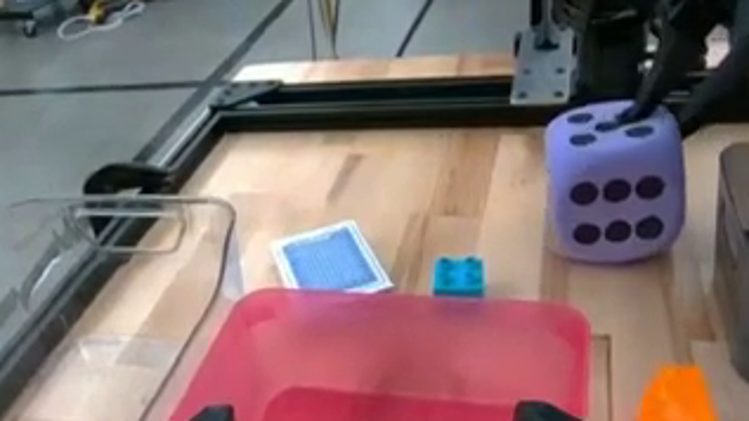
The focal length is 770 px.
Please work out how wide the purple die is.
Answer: 7.9 cm
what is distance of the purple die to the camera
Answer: 45.4 cm
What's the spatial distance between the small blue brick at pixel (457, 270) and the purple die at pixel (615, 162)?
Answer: 11.4 cm
